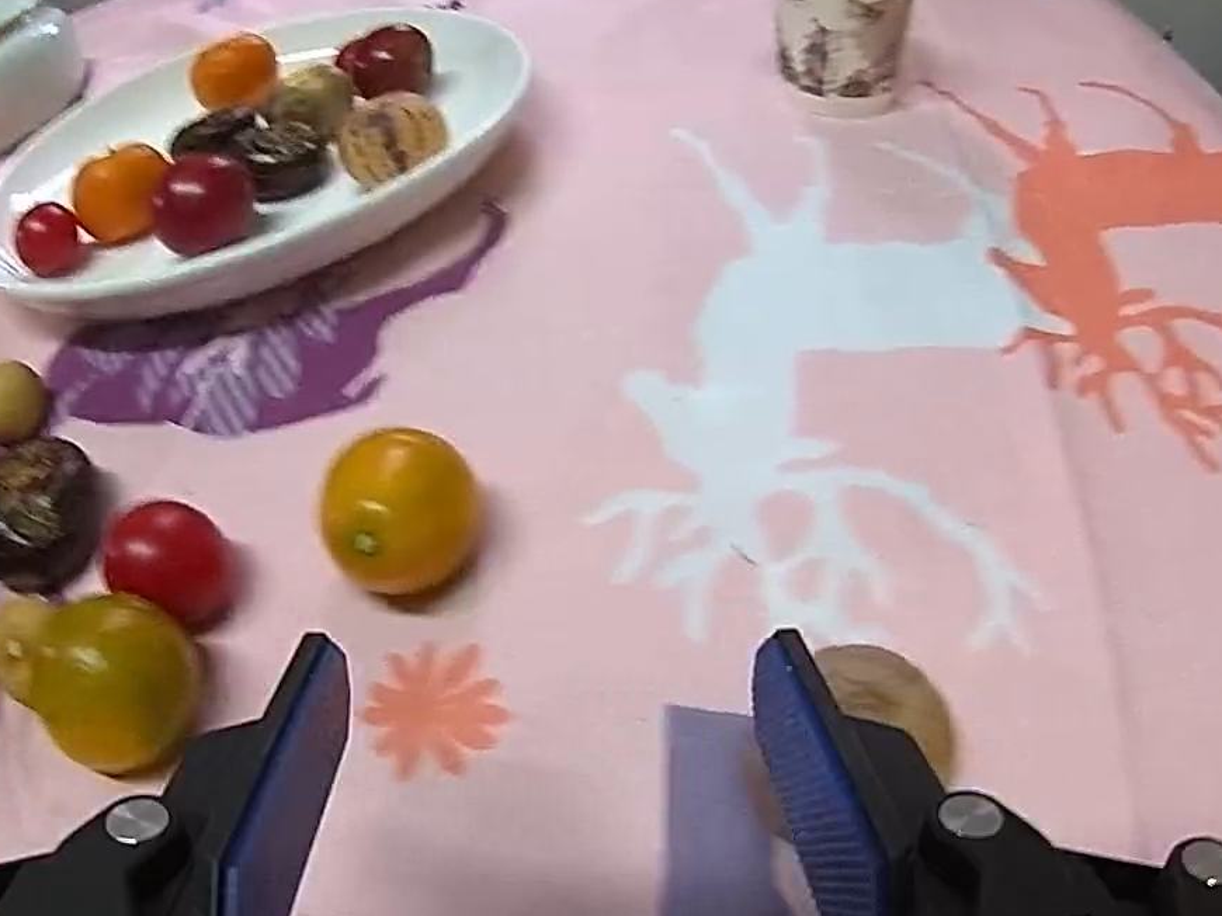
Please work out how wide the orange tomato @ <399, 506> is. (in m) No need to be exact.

Approx. 0.04 m

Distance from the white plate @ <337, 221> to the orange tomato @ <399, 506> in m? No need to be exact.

Approx. 0.12 m

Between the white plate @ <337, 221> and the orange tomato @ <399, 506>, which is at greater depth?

The white plate

